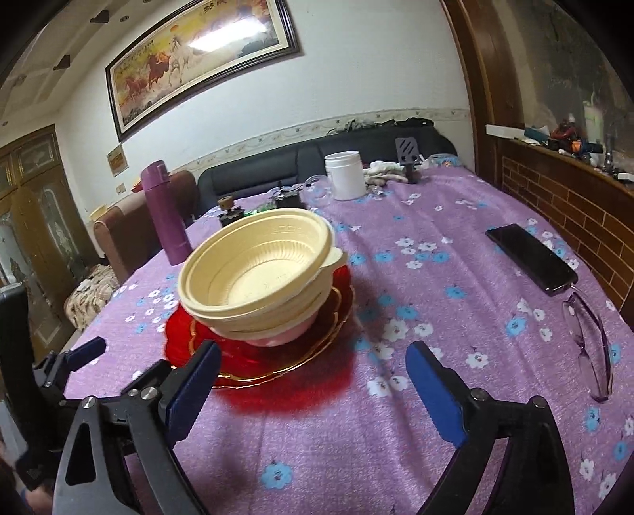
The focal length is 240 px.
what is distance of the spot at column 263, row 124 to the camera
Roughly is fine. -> ~62 inches
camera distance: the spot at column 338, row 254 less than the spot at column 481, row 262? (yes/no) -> yes
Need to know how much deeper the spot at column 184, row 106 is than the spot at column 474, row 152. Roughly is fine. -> ~8 inches
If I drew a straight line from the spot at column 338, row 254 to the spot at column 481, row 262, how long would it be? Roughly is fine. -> ~9 inches
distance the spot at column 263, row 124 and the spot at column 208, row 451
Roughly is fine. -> ~76 inches
